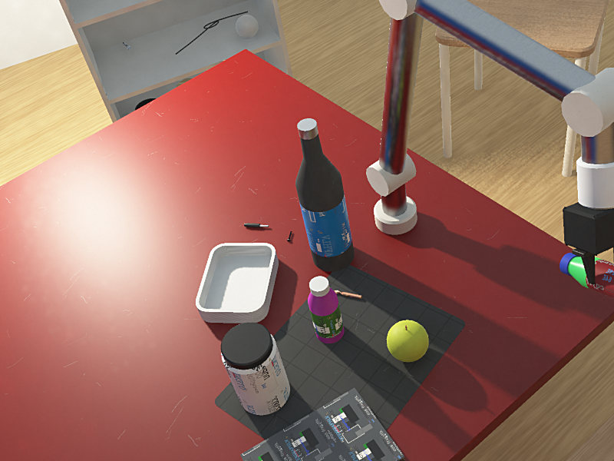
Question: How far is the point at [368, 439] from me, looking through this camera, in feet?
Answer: Around 3.5 ft

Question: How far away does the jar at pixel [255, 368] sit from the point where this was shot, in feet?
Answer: Around 3.4 ft

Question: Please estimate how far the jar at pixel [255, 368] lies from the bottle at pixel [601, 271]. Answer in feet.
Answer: Around 1.6 ft

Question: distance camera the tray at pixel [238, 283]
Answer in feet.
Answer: Around 4.3 ft

